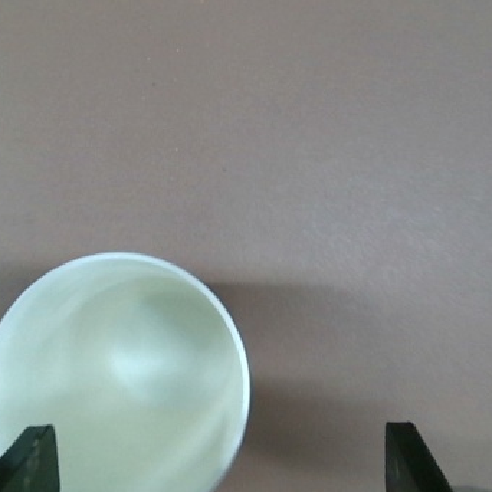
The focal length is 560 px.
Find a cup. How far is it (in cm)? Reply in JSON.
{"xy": [118, 350], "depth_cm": 22.8}
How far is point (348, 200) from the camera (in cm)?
23.6
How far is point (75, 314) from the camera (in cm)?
20.2
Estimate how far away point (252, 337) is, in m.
0.234
